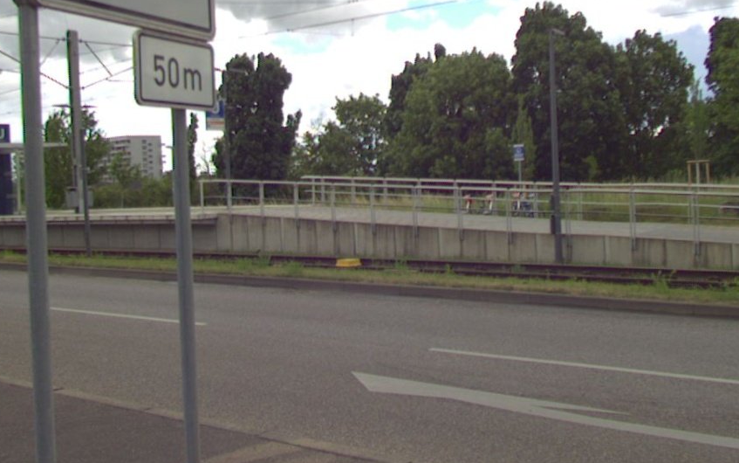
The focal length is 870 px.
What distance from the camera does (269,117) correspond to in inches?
2255

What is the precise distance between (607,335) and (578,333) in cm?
28

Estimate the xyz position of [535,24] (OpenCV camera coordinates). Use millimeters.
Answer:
(8680, -10570, 45585)

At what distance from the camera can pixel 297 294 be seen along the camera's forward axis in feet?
42.4

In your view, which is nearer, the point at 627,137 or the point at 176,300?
the point at 176,300

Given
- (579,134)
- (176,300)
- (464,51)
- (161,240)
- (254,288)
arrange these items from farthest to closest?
(464,51) → (579,134) → (161,240) → (254,288) → (176,300)

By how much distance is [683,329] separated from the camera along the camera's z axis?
906cm

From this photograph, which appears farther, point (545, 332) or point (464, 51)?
point (464, 51)

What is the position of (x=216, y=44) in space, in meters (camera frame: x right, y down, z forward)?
(-0.75, -0.89, 4.22)

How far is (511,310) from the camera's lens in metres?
10.7

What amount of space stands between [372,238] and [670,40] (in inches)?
1285

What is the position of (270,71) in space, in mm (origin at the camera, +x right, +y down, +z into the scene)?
(-6612, -10297, 56864)

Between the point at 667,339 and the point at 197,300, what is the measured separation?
6444 mm

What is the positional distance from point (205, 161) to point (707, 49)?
35203mm

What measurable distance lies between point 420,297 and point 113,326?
4274mm

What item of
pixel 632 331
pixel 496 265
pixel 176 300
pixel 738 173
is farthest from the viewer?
pixel 738 173

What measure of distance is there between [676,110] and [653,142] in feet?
6.63

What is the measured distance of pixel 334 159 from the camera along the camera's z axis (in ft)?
138

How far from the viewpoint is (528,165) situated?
38.8 metres

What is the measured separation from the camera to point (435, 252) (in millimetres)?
20007

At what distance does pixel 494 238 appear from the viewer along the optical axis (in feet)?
62.7

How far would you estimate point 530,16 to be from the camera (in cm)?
4542
